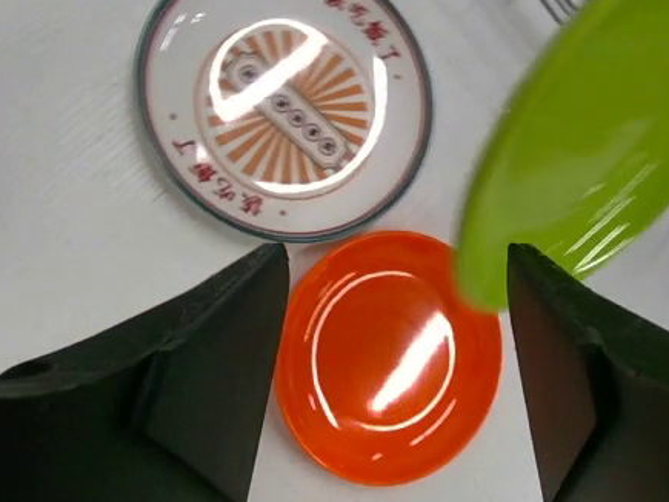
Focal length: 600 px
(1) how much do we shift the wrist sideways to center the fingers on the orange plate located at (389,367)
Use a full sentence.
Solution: Laterally, the orange plate located at (389,367) lies away from the gripper tips by 11 mm left.
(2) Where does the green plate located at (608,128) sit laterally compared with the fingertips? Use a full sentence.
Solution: The TCP must translate sideways to align with the green plate located at (608,128), by 71 mm right.
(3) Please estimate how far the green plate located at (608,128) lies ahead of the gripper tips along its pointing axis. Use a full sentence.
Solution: The axial distance from the jaws to the green plate located at (608,128) is 64 mm.
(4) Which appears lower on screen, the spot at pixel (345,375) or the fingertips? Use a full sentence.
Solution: The spot at pixel (345,375) is lower in the picture.
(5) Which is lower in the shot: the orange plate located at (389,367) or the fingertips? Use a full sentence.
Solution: The orange plate located at (389,367) is lower in the shot.
